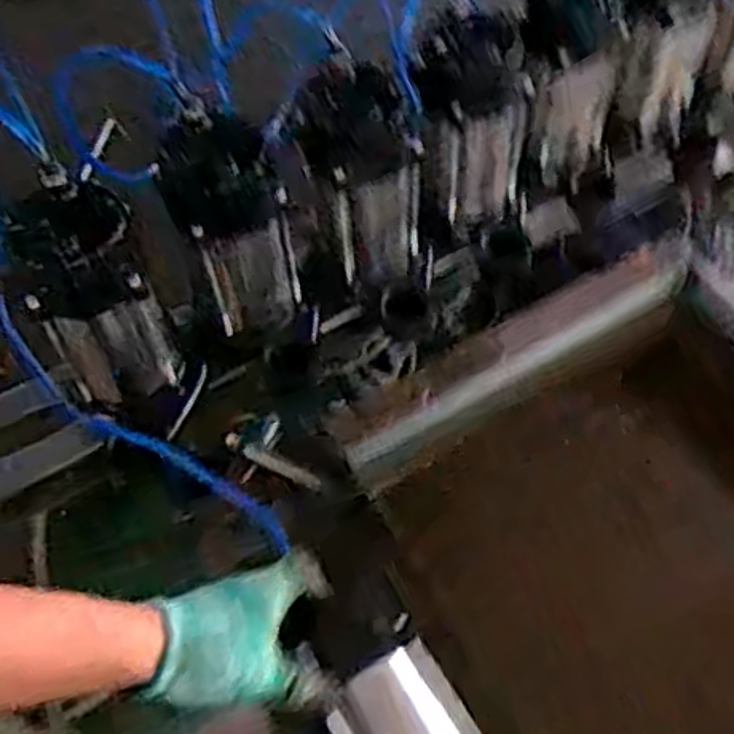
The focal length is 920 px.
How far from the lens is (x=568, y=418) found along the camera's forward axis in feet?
3.445

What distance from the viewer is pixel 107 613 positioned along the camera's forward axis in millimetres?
562

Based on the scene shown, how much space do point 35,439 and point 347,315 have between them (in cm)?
30.3

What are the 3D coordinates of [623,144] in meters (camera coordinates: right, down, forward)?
(0.286, -0.249, 0.994)

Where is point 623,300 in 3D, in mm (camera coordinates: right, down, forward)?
(261, -68, 914)

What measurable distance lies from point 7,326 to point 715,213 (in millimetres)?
1539

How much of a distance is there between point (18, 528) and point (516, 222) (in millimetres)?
551

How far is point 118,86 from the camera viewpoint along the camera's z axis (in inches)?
47.56

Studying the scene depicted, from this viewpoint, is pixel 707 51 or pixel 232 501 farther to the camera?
pixel 707 51

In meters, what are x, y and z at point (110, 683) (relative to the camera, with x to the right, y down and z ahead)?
(-0.150, 0.187, 0.569)

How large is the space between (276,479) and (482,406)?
0.711 ft

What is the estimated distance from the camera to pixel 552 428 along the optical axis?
3.452 feet

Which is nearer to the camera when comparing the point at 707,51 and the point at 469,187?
the point at 469,187

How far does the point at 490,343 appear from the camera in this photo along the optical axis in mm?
874

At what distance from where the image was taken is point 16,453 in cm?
84.9

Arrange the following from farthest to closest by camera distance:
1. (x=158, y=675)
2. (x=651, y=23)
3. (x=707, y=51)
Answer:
(x=707, y=51) → (x=651, y=23) → (x=158, y=675)

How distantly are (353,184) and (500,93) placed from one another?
15.4 centimetres

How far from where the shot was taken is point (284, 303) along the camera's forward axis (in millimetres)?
885

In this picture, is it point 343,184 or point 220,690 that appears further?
point 343,184

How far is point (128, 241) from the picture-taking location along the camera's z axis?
694mm

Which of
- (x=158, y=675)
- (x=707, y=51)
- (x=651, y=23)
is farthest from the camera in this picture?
(x=707, y=51)

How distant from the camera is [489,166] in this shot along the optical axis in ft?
2.873

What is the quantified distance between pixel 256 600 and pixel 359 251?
37.9 cm
